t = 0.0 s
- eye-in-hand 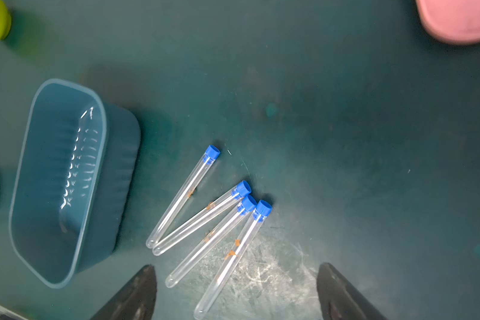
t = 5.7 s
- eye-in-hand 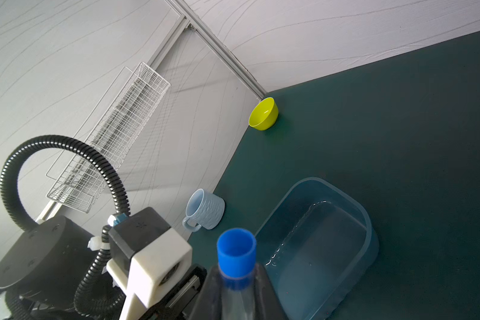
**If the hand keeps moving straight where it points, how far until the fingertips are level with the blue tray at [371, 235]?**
13.1 centimeters.

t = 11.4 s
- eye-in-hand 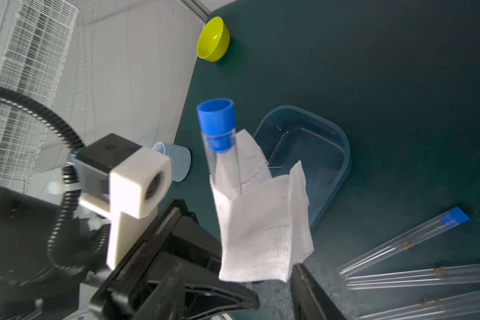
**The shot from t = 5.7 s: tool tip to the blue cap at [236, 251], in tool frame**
0.1 centimeters right, then 2.2 centimeters up, then 0.5 centimeters back.

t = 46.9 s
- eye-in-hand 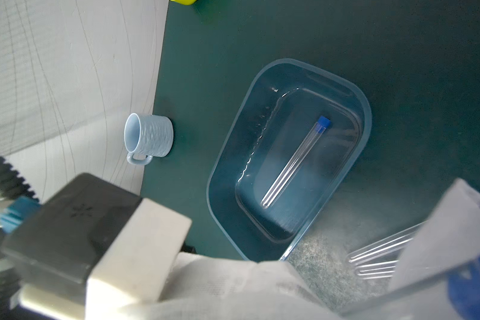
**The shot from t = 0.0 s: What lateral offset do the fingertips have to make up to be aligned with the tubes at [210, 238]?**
3.0 centimeters left.

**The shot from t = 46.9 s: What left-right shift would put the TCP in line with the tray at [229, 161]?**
0.9 centimeters left.

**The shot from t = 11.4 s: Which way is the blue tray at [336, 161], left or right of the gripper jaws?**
Right.

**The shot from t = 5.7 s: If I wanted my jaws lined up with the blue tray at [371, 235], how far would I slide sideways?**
17.5 centimeters right.

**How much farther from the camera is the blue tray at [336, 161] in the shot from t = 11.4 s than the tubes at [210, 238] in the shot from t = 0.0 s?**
7.5 centimeters.

